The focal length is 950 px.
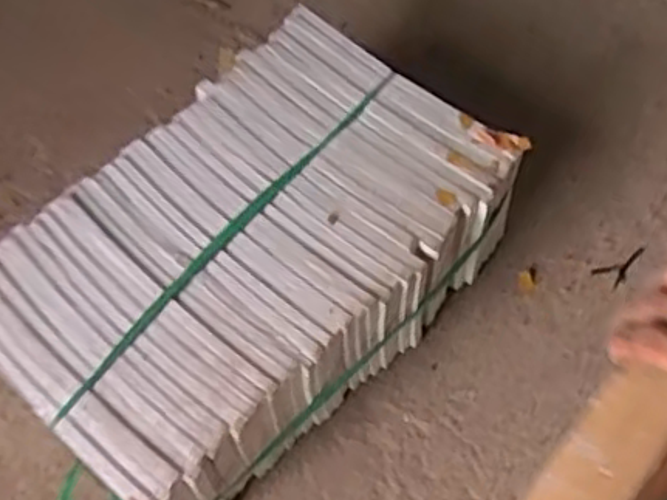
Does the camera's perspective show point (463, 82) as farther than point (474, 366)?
Yes

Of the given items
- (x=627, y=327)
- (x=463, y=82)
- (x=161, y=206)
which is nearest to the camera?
(x=627, y=327)

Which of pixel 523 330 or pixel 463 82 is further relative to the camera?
pixel 463 82

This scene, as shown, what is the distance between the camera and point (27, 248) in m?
0.82

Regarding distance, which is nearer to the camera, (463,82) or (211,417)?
(211,417)

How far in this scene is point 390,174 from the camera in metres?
0.82

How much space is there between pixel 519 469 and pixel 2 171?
2.047 feet

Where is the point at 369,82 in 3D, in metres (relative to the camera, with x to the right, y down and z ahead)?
(0.032, -0.152, 0.864)

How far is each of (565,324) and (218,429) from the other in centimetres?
35.4

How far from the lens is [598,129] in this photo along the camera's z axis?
99.3 cm

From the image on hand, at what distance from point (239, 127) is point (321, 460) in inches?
12.08

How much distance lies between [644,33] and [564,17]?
90 millimetres

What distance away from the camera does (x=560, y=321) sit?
89.8 centimetres

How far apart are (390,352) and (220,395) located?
0.19 metres

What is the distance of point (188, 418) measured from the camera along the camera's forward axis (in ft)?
2.43

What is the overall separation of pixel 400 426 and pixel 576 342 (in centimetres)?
18.4

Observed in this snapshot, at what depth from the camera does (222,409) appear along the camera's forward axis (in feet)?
2.43

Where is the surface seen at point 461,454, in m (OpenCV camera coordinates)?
(0.115, 0.182, 0.845)

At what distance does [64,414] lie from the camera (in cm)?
75.3

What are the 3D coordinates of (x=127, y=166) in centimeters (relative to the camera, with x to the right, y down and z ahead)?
(-18.2, -7.4, 85.1)

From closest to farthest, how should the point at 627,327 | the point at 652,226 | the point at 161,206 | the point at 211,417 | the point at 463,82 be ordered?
the point at 627,327 → the point at 211,417 → the point at 161,206 → the point at 652,226 → the point at 463,82

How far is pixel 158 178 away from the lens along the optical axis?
33.27 inches

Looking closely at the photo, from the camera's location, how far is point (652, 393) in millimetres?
405
